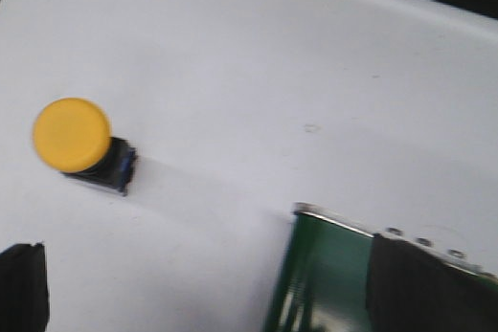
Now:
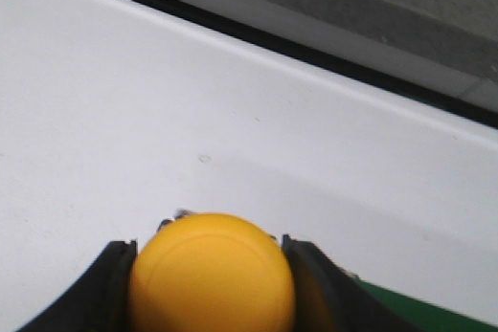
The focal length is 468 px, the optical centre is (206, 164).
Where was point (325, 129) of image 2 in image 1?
[470, 89]
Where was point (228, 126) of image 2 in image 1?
[344, 87]
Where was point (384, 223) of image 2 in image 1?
out of view
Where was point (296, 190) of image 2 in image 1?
[433, 168]
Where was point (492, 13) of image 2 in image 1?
out of view
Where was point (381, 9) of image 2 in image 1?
out of view
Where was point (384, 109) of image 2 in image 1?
out of view
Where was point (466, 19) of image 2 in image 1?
out of view
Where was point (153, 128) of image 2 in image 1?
[252, 91]
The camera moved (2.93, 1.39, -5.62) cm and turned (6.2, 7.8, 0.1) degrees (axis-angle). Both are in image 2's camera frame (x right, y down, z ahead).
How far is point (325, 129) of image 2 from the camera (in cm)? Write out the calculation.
In image 1: (470, 89)
Lens distortion: small
Without the rotation = (470, 89) rotated by (-6.2, -7.8, -0.1) degrees = (389, 143)
Shift in x = 389 - 325 = 64 px
Pixels from centre = 389 - 206 = 183 px
Depth = (focal length * move right - pixels from centre * move ahead) / shift = (468 * 2.93 - 183 * (-5.62)) / 64 = (1371.24 - (-1028.46)) / 64 = 2399.7 / 64 = 37.5 cm
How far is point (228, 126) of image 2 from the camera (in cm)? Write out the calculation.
In image 1: (344, 87)
Lens distortion: small
Without the rotation = (344, 87) rotated by (-6.2, -7.8, -0.1) degrees = (276, 140)
Shift in x = 276 - 228 = 48 px
Pixels from centre = 276 - 206 = 70 px
Depth = (focal length * move right - pixels from centre * move ahead) / shift = (468 * 2.93 - 70 * (-5.62)) / 48 = (1371.24 - (-393.4)) / 48 = 1764.64 / 48 = 36.8 cm
